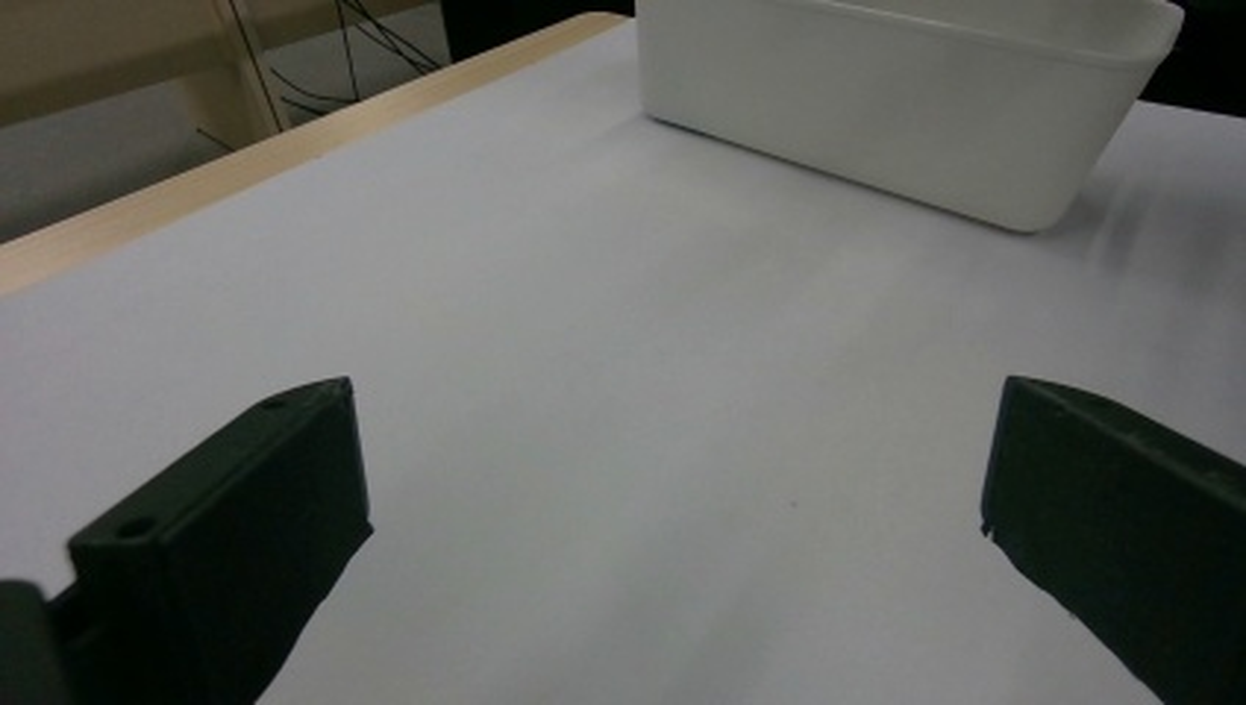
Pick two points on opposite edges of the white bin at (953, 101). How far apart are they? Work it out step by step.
Real span: about 25.6 cm
Edges: (653, 116), (1124, 116)
Apparent span = 1124 - 653 = 471 px
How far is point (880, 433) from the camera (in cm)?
24.9
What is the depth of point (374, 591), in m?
0.200
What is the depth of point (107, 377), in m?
0.264
